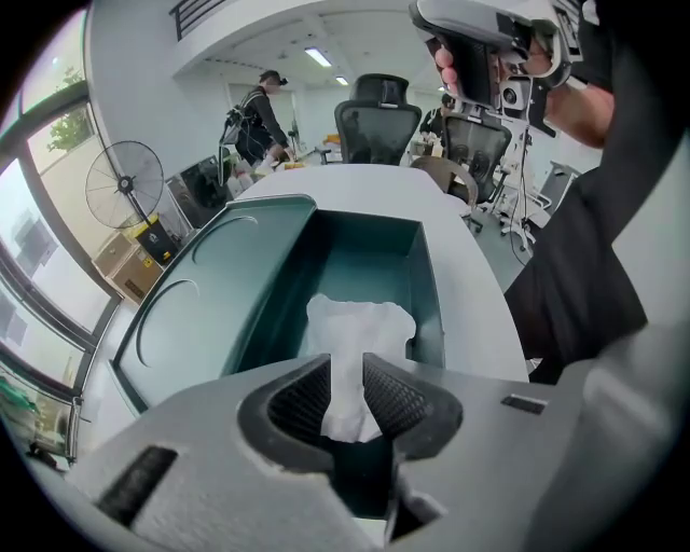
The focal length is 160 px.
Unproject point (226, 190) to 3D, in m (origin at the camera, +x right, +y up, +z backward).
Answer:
(-1.754, 1.247, -1.934)

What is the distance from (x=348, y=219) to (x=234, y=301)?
0.150 meters

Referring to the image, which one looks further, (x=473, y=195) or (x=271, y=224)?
(x=473, y=195)

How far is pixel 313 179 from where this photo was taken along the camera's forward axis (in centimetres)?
46.6

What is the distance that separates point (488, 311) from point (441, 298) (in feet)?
0.218

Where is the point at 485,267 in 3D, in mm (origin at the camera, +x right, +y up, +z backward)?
(214, 10, -203)

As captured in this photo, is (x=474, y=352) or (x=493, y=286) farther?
(x=493, y=286)

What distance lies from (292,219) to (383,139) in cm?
103.9

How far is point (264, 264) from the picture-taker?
13.0cm

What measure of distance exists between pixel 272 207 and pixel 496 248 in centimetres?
204.2

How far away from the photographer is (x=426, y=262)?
0.146 m

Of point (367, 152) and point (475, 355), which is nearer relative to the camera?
point (475, 355)

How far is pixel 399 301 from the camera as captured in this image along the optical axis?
0.180 metres

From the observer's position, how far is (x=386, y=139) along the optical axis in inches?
32.00

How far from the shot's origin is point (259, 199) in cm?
19.0

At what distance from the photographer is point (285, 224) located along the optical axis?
16.3 cm

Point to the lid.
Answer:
(205, 314)

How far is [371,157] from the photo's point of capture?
2.994 feet
